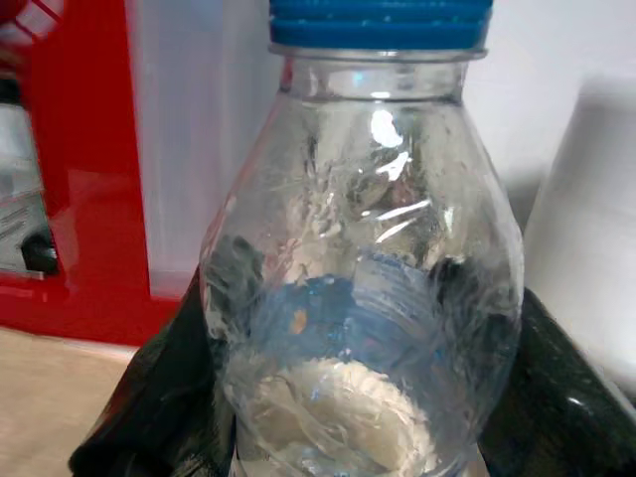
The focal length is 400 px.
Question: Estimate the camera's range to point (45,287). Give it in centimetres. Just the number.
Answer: 23.1

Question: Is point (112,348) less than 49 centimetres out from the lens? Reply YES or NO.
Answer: YES

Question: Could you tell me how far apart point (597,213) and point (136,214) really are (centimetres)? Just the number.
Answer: 25.8

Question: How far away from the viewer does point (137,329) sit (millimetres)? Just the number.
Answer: 242

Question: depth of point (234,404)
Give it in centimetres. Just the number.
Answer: 7.0

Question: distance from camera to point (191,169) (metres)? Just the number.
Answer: 0.213

